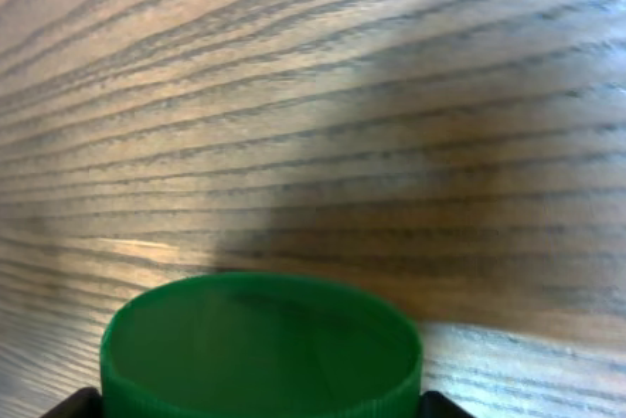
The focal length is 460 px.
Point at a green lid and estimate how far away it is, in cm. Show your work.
Pixel: (262, 362)
Edges: (102, 387), (419, 387)
Size in pixels = 419 - 102 = 317 px
True size: about 5.6 cm
Depth = focal length * true size / size in pixels = 460 * 5.6 / 317 = 8.1 cm
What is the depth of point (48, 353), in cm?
18.8
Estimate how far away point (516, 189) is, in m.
0.101
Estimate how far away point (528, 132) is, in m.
0.098
